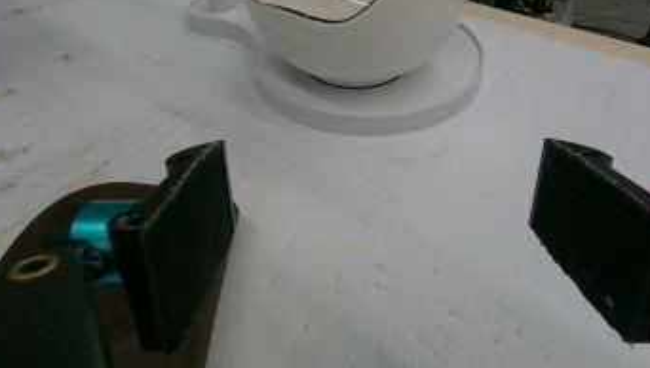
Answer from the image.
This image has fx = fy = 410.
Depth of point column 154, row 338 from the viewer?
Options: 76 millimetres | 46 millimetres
76 millimetres

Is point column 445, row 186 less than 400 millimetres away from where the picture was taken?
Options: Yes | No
Yes

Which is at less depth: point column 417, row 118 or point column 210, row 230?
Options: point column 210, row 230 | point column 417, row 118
point column 210, row 230

